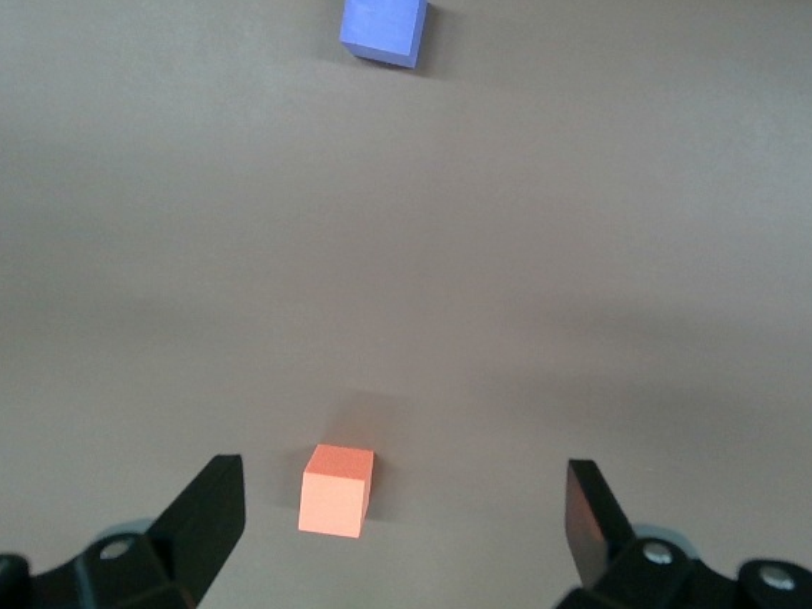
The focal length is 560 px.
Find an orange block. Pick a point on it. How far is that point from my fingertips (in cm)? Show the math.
Where the fingertips would meet: pixel (410, 469), depth ≈ 16.4 cm
Orange block: pixel (336, 473), depth ≈ 53.3 cm
Ahead = object depth − fingertip depth = 53.3 − 16.4 = 36.9 cm
Right of the fingertips ≈ -9.6 cm
Down from the fingertips ≈ 13.9 cm
Distance = √(ahead² + right² + down²) = √(36.9² + (-9.6)² + 13.9²) = 40.6 cm
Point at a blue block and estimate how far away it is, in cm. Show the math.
Position in the image: (383, 2)
Opposite edges: (345, 9), (422, 24)
Size in pixels = √((422 − 345)² + (24 − 9)²) = 78 px
True size ≈ 6.4 cm
Depth = focal length × true size / size in pixels = 560 × 6.4 / 78 = 45.9 cm
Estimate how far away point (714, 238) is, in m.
0.54
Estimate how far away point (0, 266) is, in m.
0.55
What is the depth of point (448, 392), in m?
0.57
